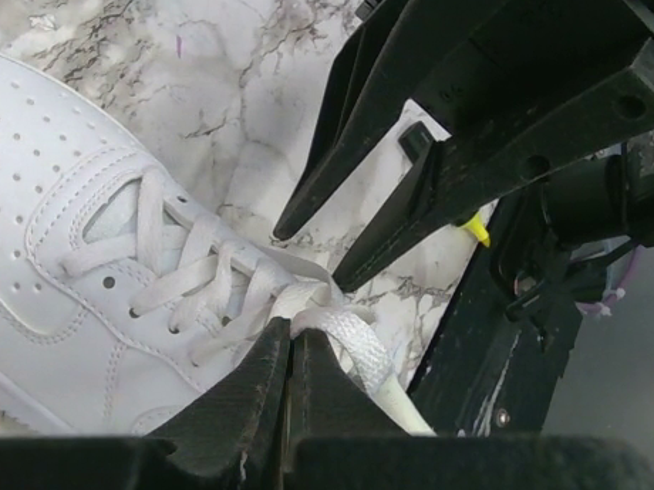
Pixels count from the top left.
Can you tell how far pixel (10,477) is from the camera? (Unit: millimeters)
32 mm
I need to know which is nearer the camera, pixel (364,94) or pixel (131,95).
Pixel (364,94)
Estimate how far from the lens pixel (384,415) is. (Unit: millimeters)
87 mm
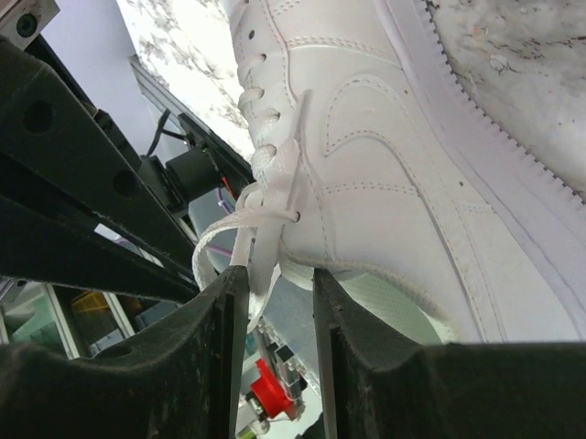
Can you tell how far pixel (585,92) is from the camera? (Unit: millimeters)
139 mm
I need to know which is nearer the camera, pixel (2,18) or pixel (275,188).
Pixel (2,18)
Estimate how far from the lens pixel (422,115) is. (Unit: millimeters)
156 mm
